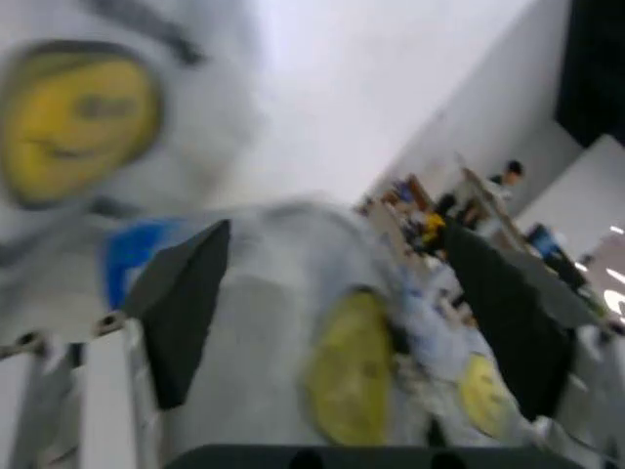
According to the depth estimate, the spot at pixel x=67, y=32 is 20 cm from the camera.
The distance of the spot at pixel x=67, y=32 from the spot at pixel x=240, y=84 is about 16 cm.
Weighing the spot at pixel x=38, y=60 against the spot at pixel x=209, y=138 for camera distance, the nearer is the spot at pixel x=38, y=60.
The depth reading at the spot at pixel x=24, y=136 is 21 cm.
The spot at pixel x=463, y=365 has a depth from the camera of 74 cm.
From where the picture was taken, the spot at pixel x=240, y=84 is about 33 cm away.
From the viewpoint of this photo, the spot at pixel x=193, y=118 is 34 cm away.
